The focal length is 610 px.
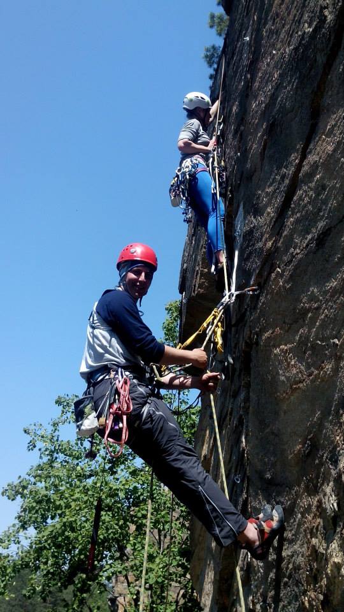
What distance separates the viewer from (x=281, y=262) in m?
3.68

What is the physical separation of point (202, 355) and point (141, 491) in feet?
35.5

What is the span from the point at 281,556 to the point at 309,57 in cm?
280

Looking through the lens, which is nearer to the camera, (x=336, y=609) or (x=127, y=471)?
(x=336, y=609)

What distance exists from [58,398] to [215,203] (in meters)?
15.3

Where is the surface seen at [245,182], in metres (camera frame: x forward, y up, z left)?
(4.96, 1.01, -0.60)

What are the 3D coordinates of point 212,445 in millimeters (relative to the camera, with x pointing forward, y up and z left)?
(5906, -1351, -393)

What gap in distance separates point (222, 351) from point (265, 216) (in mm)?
1014

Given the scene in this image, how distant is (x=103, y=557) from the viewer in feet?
43.9

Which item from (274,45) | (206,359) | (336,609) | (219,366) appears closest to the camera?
(336,609)

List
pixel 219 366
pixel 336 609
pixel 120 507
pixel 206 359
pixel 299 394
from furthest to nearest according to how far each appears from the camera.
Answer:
pixel 120 507, pixel 219 366, pixel 206 359, pixel 299 394, pixel 336 609

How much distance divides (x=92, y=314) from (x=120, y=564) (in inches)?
412

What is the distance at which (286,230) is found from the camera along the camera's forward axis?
363 centimetres

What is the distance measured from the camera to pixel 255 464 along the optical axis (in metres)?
3.70

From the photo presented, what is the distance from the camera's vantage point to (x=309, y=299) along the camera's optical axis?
10.4ft

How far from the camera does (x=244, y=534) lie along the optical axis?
317 cm

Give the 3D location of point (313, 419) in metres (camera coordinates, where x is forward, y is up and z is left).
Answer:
(2.95, -0.55, -0.68)

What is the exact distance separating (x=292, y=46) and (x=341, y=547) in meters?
3.00

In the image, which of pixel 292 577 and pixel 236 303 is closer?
pixel 292 577

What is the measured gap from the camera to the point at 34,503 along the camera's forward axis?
15359mm

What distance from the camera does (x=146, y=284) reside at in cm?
408

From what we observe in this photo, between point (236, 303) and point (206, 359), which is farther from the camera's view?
point (236, 303)

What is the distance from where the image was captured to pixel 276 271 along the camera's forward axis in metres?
3.73
